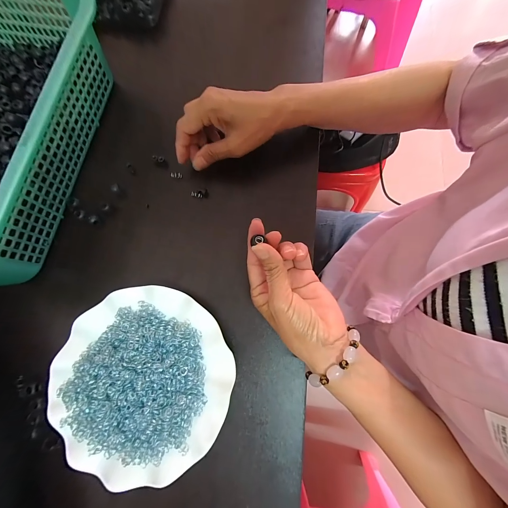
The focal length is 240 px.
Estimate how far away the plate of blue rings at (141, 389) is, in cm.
25.0
